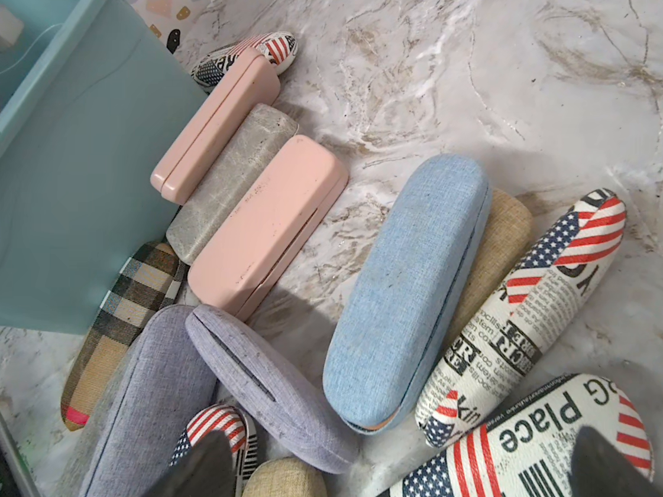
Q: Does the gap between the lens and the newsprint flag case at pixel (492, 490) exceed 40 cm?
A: no
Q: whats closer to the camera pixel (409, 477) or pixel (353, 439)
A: pixel (409, 477)
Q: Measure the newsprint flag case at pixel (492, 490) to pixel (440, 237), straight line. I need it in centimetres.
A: 12.1 cm
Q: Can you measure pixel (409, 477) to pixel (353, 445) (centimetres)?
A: 4.2 cm
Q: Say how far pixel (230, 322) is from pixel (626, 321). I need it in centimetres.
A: 25.3 cm
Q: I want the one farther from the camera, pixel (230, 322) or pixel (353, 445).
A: pixel (230, 322)
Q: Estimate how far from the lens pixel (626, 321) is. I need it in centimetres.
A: 20.5 cm
